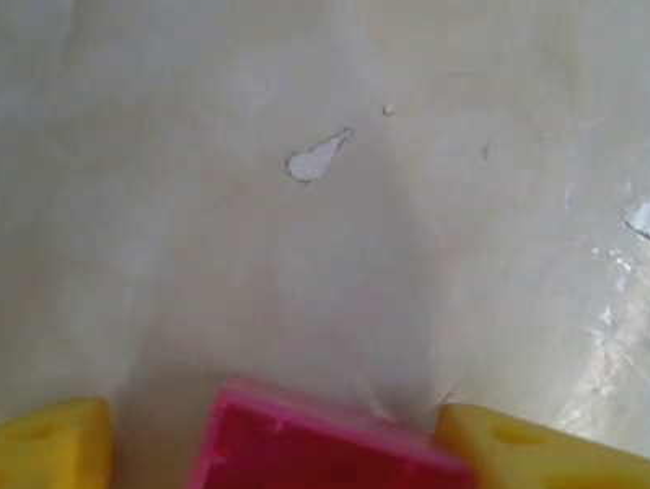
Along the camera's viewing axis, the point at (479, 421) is 0.087 meters out.
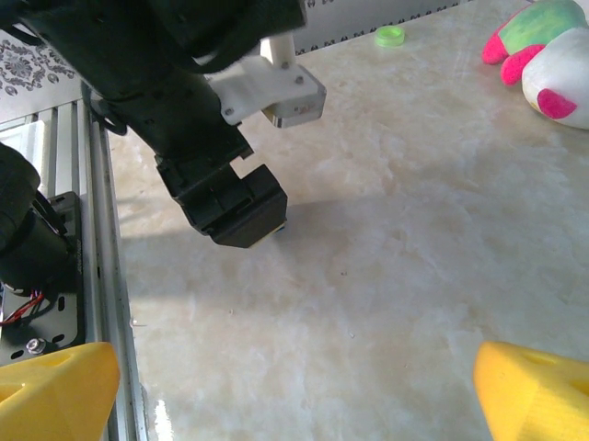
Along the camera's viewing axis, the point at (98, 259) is 0.383 meters out.
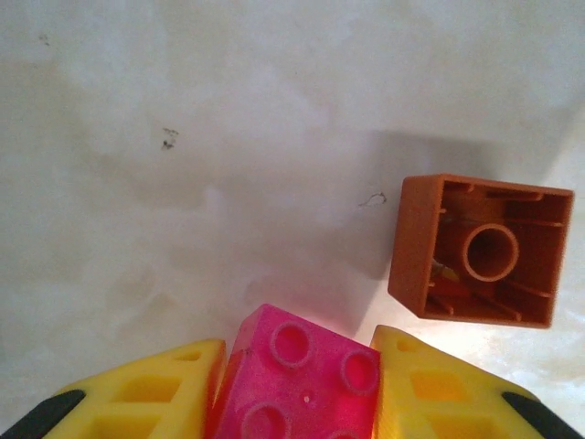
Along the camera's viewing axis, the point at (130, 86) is 0.091 meters out.
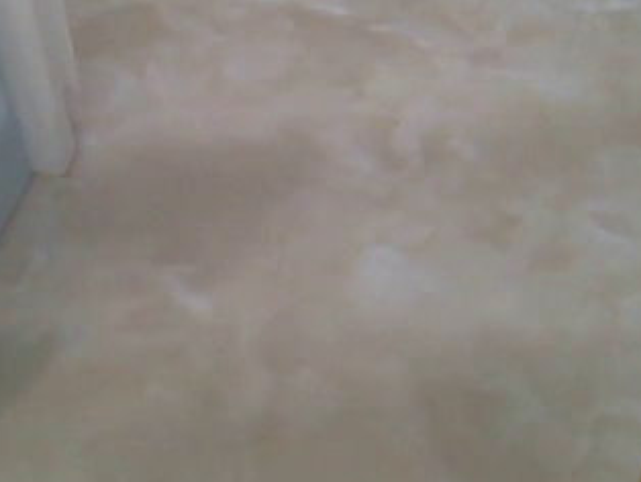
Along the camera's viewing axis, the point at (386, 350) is 0.189 meters out.
